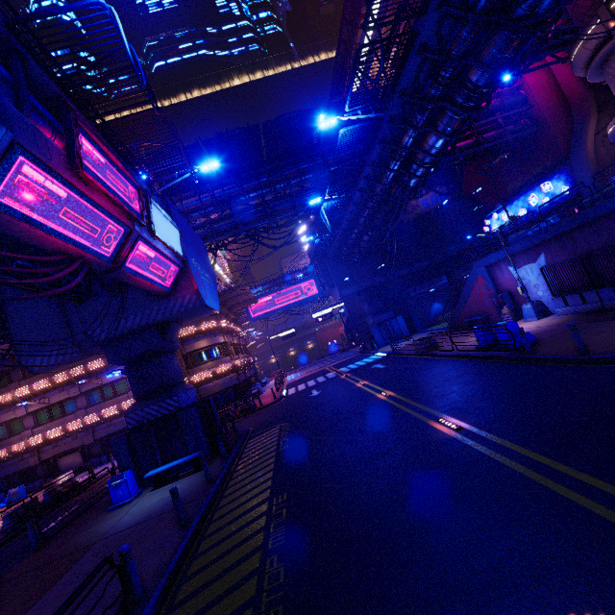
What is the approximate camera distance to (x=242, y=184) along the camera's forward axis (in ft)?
84.4

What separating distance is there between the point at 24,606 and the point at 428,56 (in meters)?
20.6

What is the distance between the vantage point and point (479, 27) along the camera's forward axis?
9289 millimetres

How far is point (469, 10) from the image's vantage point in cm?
969

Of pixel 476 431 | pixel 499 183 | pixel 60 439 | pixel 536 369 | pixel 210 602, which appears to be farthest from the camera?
pixel 499 183

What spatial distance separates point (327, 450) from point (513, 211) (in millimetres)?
34688

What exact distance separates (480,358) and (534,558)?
12262 mm

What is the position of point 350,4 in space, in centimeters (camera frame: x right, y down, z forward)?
(598, -4243, 4303)

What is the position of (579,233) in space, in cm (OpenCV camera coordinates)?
(1325, -362, 1495)

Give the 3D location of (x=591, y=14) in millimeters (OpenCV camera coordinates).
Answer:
(15165, -15626, 16422)

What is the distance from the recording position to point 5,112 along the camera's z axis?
595 cm

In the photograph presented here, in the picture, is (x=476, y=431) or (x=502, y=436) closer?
(x=502, y=436)

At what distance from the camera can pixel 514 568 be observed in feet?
13.5

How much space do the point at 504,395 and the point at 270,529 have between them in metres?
7.93

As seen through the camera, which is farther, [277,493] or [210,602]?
[277,493]

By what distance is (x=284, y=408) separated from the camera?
72.6 feet

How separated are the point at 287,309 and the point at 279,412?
35976 millimetres

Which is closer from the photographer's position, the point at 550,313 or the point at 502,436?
the point at 502,436

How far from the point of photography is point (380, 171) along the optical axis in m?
18.5

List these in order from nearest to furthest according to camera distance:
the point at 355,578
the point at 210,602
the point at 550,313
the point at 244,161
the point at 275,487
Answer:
the point at 355,578 < the point at 210,602 < the point at 275,487 < the point at 550,313 < the point at 244,161

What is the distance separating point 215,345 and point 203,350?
155cm

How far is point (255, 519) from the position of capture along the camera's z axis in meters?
8.06

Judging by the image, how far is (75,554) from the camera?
32.2 ft
